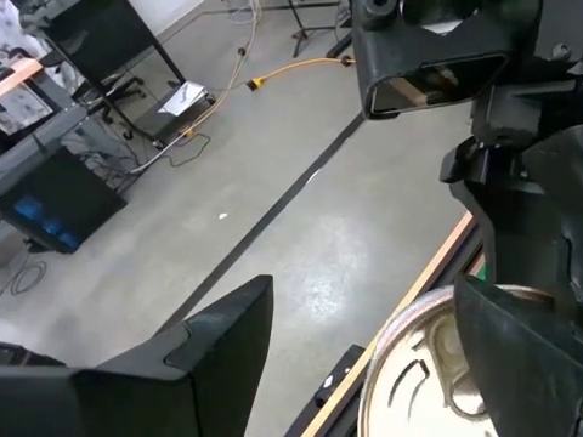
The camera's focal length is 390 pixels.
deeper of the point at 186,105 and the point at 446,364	point at 186,105
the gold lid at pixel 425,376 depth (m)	0.16
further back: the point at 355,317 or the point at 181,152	point at 181,152
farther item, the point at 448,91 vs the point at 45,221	point at 45,221
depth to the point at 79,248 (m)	2.49
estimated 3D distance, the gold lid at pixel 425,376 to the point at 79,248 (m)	2.68
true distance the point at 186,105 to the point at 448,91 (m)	2.92
